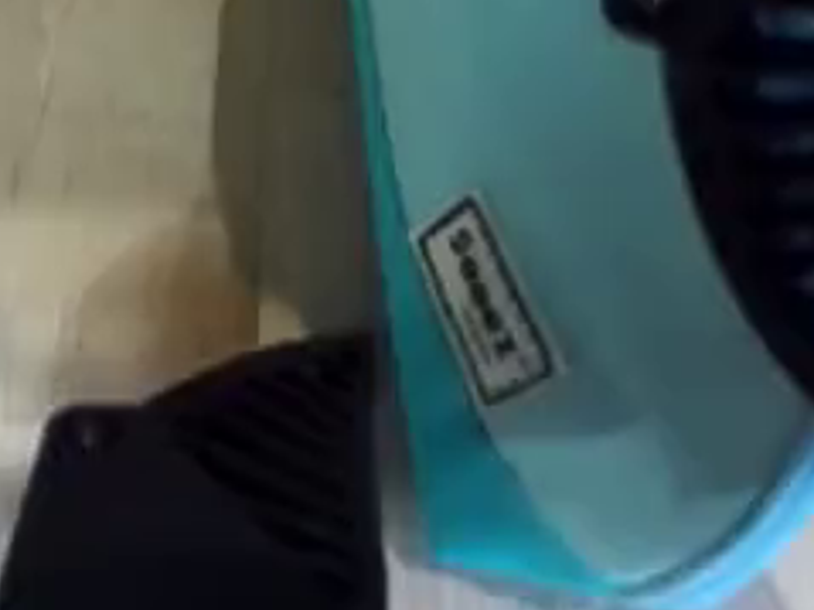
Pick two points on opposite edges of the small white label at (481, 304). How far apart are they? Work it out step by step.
Real span ~ 3.6 cm
Endpoints: (442, 221), (522, 390)
Span in the image = sqrt((522 - 442)**2 + (390 - 221)**2) = 187 px
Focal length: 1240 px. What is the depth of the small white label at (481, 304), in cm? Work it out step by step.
Distance = focal length * real span / span in the image = 1240 * 3.6 / 187 = 23.9 cm
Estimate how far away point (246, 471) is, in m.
0.12
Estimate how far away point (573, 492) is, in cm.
21.1
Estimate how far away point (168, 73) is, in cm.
24.7
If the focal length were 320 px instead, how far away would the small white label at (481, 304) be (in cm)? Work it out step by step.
Distance = focal length * real span / span in the image = 320 * 3.6 / 187 = 6.2 cm
